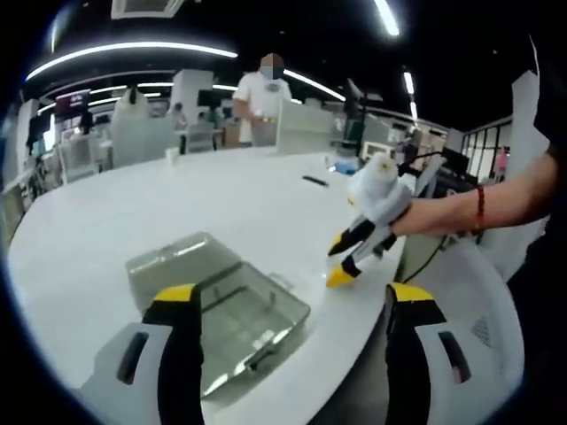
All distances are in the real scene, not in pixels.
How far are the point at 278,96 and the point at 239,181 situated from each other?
1.19 meters

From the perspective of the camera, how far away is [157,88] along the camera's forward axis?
3.36 metres

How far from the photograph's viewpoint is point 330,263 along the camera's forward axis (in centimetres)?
33.1

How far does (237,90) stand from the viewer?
135.5 centimetres

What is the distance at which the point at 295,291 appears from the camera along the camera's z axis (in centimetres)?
26.4

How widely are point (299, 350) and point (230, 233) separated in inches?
10.55

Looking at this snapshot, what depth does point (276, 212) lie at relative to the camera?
48.4cm

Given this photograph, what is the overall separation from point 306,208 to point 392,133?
5.44 m

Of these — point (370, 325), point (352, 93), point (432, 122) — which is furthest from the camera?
point (432, 122)

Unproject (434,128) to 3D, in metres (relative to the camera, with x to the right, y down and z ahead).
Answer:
(4.038, -2.191, 3.823)

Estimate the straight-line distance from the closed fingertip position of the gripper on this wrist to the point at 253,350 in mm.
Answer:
132

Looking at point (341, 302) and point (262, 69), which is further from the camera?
point (262, 69)

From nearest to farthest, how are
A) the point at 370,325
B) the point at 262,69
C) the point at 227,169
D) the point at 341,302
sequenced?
1. the point at 370,325
2. the point at 341,302
3. the point at 227,169
4. the point at 262,69

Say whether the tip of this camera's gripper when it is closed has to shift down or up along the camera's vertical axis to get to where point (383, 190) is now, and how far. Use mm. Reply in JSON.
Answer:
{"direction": "up", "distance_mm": 68}

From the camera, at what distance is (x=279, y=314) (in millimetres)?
223

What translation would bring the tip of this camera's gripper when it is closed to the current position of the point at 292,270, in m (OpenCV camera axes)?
(0.005, 0.058, 0.182)

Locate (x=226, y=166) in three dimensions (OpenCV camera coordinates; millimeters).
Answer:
(-298, -183, 820)

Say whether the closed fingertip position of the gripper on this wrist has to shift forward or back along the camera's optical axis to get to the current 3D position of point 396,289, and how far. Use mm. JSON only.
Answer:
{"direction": "back", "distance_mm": 33}

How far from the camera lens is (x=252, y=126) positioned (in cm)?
144.8

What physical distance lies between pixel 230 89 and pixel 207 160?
4.33 meters

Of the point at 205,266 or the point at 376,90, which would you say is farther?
the point at 376,90

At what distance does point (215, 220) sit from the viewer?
413mm

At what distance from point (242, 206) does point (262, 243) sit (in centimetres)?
16.1

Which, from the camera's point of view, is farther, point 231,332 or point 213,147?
point 213,147

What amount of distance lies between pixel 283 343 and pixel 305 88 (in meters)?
5.30

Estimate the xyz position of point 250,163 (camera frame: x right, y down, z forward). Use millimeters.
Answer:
(-206, -218, 919)

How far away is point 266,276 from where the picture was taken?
0.23m
